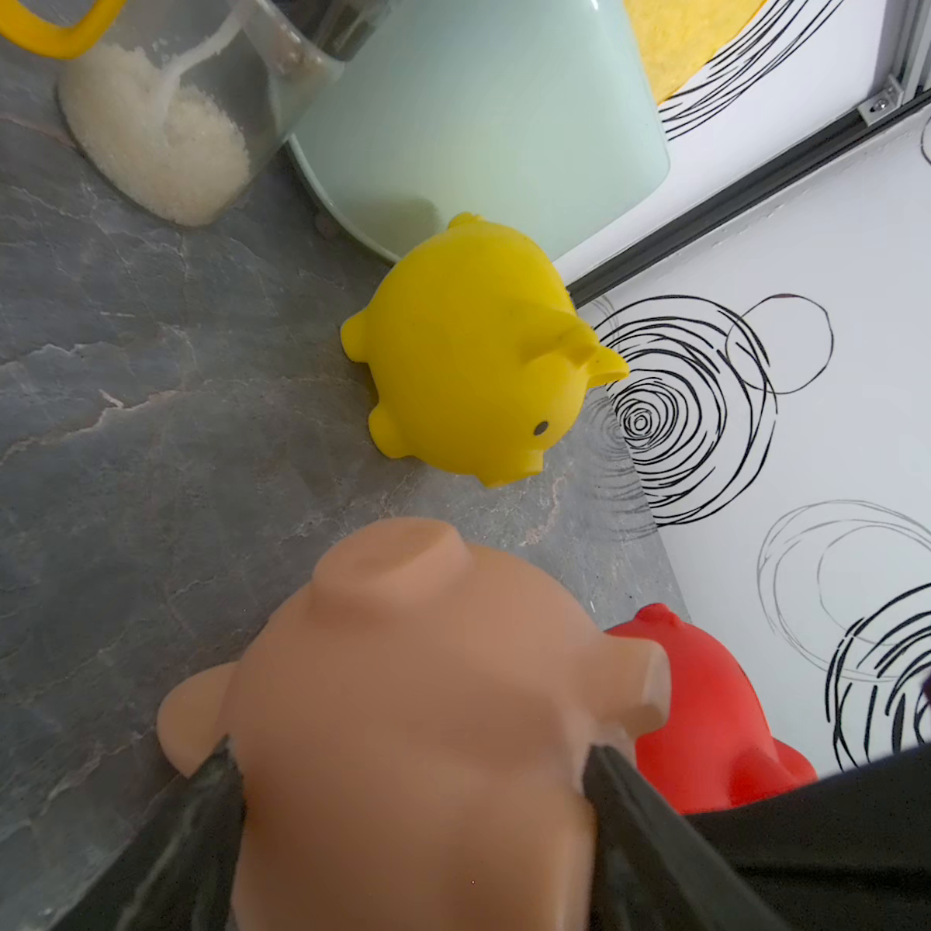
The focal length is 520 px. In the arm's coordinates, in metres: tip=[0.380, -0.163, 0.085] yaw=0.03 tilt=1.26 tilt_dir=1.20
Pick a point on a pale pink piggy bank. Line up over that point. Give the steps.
Pale pink piggy bank: pixel (419, 711)
Where the gripper would land: (411, 765)
Offset right in the picture ≈ -0.006 m
Offset up in the picture ≈ 0.007 m
Picture right, in the arm's axes = (cos(yaw), sin(yaw)) = (cos(0.03), sin(0.03)) = (1.000, 0.030)
Picture up, in the arm's axes = (-sin(yaw), cos(yaw)) = (-0.030, 1.000)
Move = offset right × picture right + offset up × picture up = -0.006 × (1.000, 0.030) + 0.007 × (-0.030, 1.000) = (-0.006, 0.007) m
Target = tip + move = (0.380, -0.163) + (-0.006, 0.007) = (0.374, -0.156) m
Length of the move = √((-0.006)² + 0.007²) = 0.009 m
Lined up before the move (within 0.02 m)? 0.009 < 0.02, so yes
